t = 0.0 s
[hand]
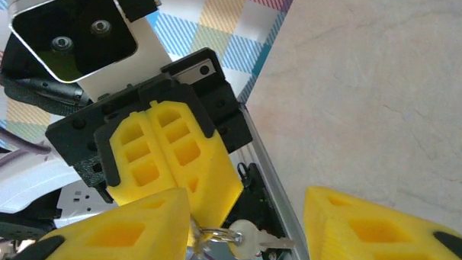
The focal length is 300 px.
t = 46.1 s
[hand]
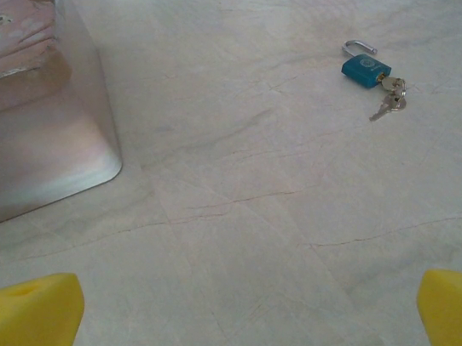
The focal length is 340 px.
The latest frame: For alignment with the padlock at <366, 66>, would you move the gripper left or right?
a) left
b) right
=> b
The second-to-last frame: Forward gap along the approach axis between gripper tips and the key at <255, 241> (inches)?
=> 0.3 inches
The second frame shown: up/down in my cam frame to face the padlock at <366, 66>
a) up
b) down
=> a
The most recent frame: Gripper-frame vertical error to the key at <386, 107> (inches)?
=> up by 0.3 inches
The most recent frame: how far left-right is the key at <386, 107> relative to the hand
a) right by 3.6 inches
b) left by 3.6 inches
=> a
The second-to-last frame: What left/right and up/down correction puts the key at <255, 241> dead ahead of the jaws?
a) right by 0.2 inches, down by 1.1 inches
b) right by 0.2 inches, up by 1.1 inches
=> a
